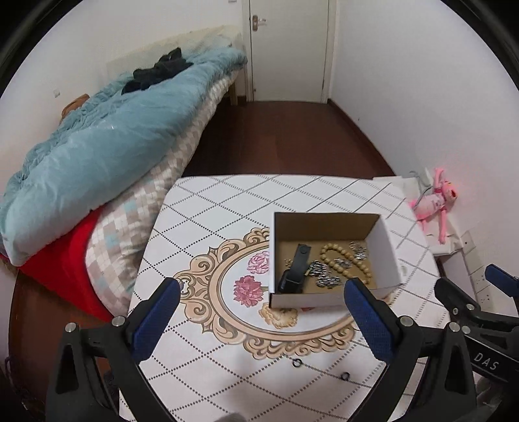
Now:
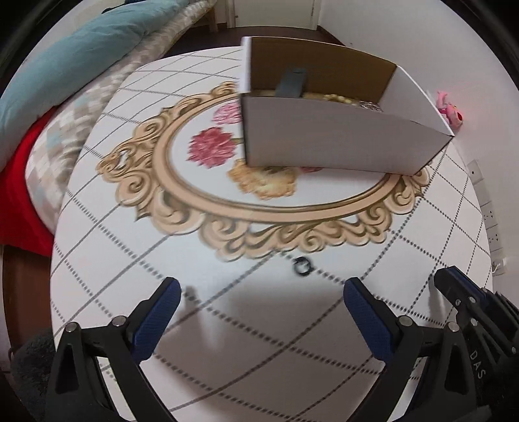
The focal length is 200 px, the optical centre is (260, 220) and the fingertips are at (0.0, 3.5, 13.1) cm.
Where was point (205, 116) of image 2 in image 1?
[242, 264]
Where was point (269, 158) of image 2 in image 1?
[282, 306]
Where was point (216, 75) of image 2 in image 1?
[246, 217]
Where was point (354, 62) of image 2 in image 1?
[346, 221]
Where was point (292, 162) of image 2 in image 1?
[296, 306]
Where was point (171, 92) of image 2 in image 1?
[213, 230]
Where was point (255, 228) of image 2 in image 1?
[273, 343]
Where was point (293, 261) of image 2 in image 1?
[292, 360]
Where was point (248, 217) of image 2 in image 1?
[269, 337]
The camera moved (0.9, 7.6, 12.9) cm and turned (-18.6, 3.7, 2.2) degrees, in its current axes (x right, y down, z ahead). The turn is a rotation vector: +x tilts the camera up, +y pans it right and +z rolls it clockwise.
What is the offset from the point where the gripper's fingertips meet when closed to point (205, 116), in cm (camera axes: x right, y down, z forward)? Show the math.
In image 1: (242, 264)
Lens distortion: too large to triangulate
Depth ≈ 18.0 cm
Right of the camera ≈ -5.7 cm
Down from the camera ≈ -10.7 cm
Offset = (right, down, depth) - fingertips = (-5.7, -10.7, 18.0) - (0.0, 3.5, 13.1) = (-5.7, -14.2, 4.9) cm
Is that point where the fingertips would close? no
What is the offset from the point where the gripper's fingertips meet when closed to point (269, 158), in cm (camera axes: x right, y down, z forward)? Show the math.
In image 1: (282, 306)
Lens distortion: too large to triangulate
Depth ≈ 14.8 cm
Right of the camera ≈ 0.6 cm
Down from the camera ≈ -4.8 cm
Offset = (right, down, depth) - fingertips = (0.6, -4.8, 14.8) - (0.0, 3.5, 13.1) = (0.6, -8.3, 1.7) cm
Is that point where the fingertips would close? no
